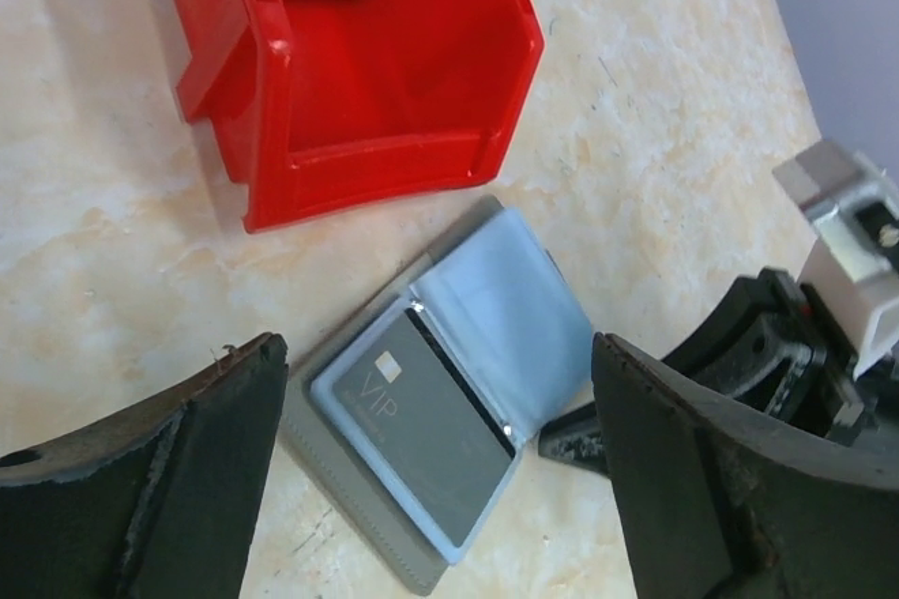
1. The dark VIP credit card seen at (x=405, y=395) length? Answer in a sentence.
Along its longest axis, the dark VIP credit card seen at (x=405, y=395) measures 8.3cm.
